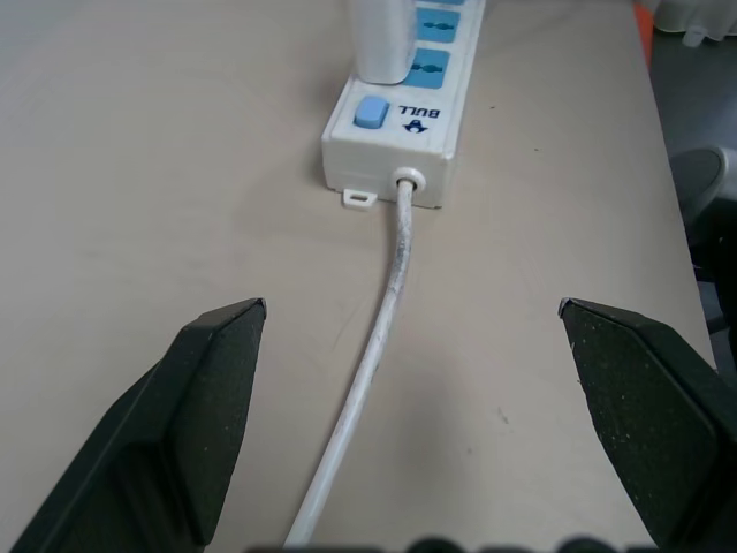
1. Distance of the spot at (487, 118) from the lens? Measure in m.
0.242 m
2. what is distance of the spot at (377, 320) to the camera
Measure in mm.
173 mm
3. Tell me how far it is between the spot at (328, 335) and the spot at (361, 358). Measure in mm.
16 mm
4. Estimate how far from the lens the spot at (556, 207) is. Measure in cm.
20.8 cm
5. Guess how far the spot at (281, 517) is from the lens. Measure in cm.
14.0 cm
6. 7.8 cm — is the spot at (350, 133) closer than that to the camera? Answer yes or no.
No
